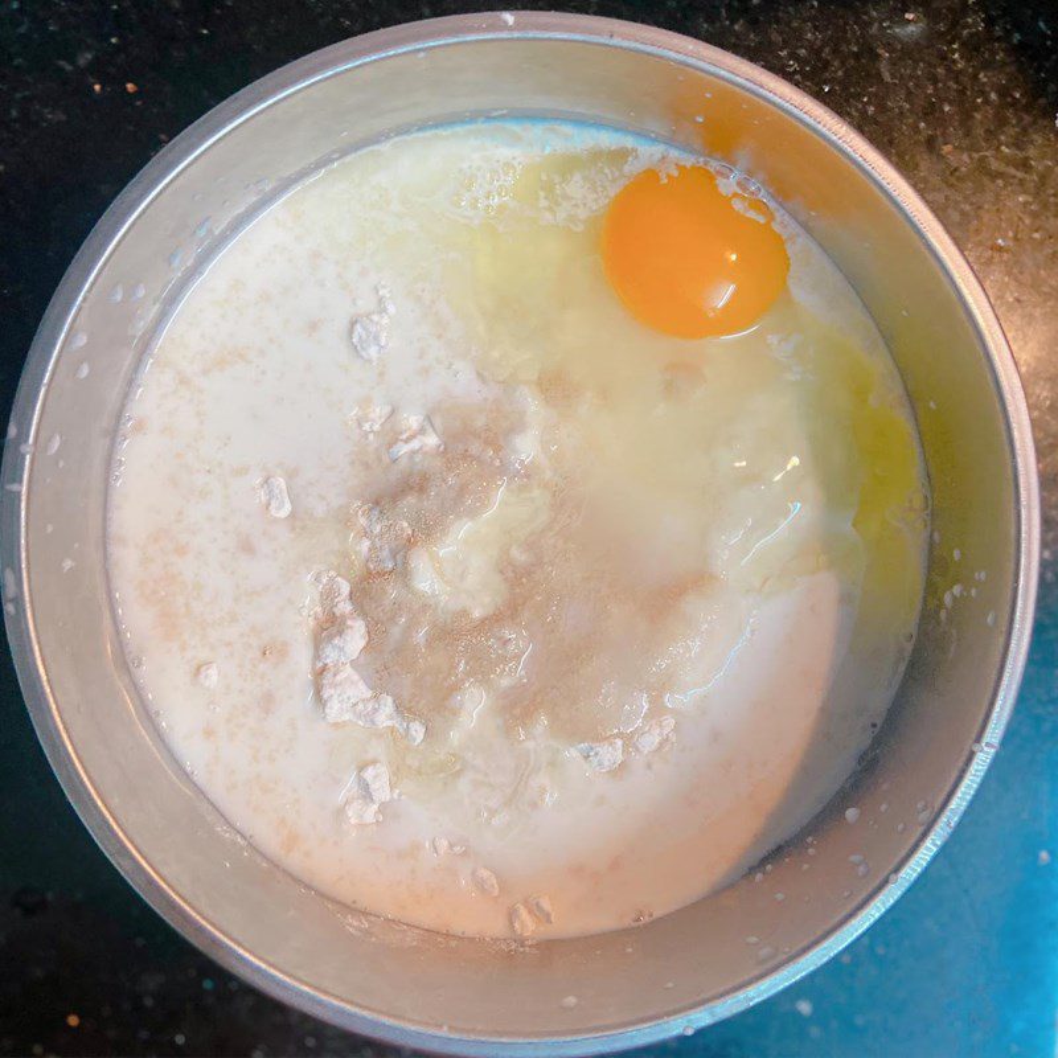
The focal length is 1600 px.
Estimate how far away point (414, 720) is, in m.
0.340
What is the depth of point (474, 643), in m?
0.342
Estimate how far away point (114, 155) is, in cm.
34.0
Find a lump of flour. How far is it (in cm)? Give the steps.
Location: (343, 671)
Edges: (323, 578), (413, 745)
Size in the image = √((413 - 323)² + (745 - 578)²) = 190 px
Physical size ≈ 4.0 cm
Distance = focal length · physical size / size in the image = 1600 · 4.0 / 190 = 33.7 cm
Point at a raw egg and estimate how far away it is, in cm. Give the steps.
Location: (692, 254)
Edges: (609, 208), (775, 298)
Size in the image = √((775 - 609)² + (298 - 208)²) = 189 px
Physical size ≈ 4.0 cm
Distance = focal length · physical size / size in the image = 1600 · 4.0 / 189 = 33.9 cm
